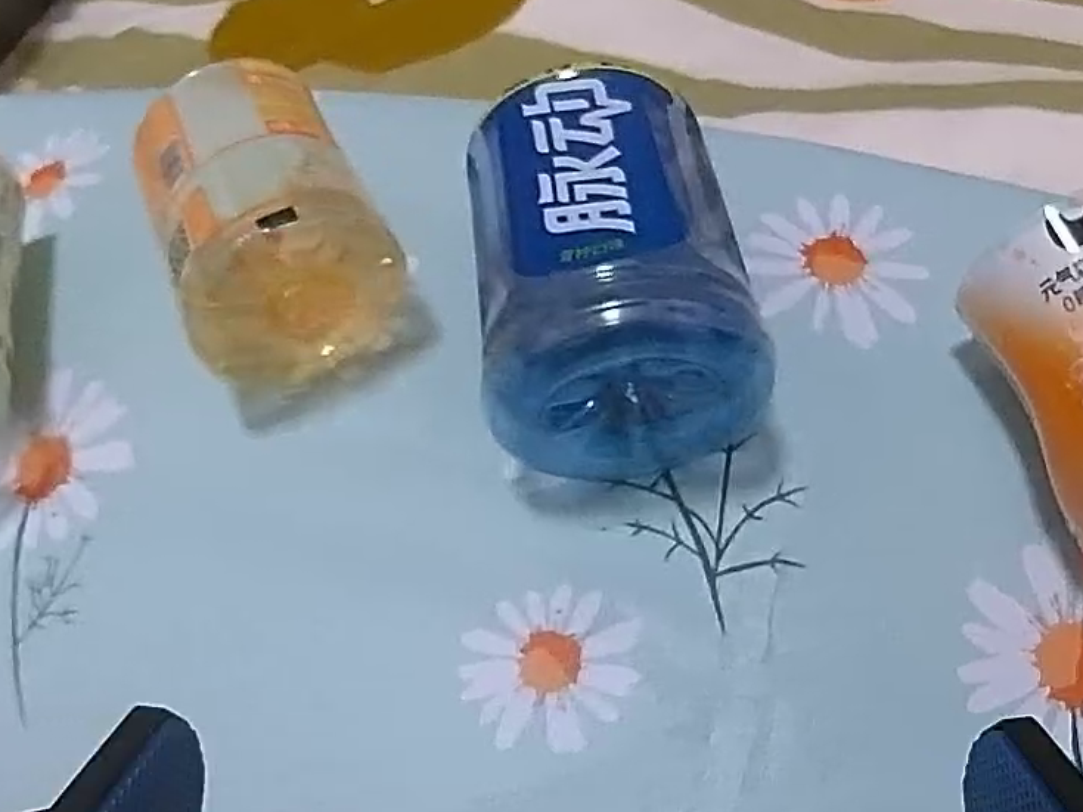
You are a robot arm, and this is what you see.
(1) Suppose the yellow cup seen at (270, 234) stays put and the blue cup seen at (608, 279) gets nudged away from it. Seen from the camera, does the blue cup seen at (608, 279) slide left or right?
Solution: right
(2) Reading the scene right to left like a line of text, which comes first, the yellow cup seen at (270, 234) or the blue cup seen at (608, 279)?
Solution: the blue cup
